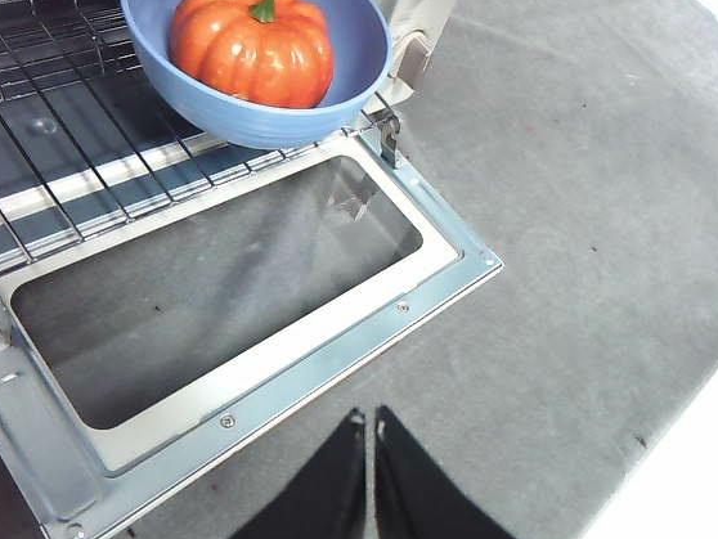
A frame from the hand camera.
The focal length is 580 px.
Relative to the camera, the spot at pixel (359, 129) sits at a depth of 18.2 inches.
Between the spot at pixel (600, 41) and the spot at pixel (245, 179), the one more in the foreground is the spot at pixel (245, 179).
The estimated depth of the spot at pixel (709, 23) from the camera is 30.9 inches.
